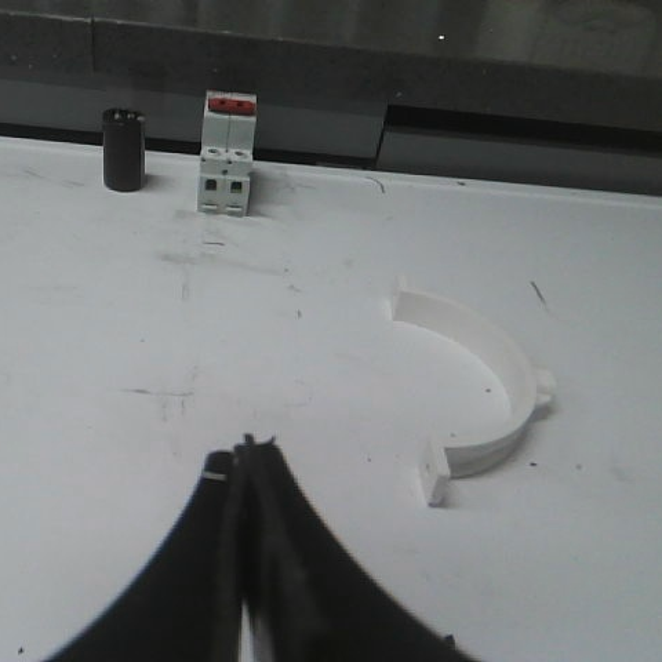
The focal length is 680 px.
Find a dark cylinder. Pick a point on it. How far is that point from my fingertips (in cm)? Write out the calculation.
Where the fingertips would meet: at (251, 501), depth: about 11.7 cm
Dark cylinder: at (123, 124), depth: about 46.7 cm
Ahead = object depth - fingertip depth = 46.7 - 11.7 = 35.0 cm
Right of the fingertips: about -7.9 cm
Down from the fingertips: about -16.2 cm
Distance = sqrt(ahead^2 + right^2 + down^2) = sqrt(35.0^2 + (-7.9)^2 + (-16.2)^2) = 39.4 cm
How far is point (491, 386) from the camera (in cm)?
36.4
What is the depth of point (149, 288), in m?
0.406
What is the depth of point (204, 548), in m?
0.082
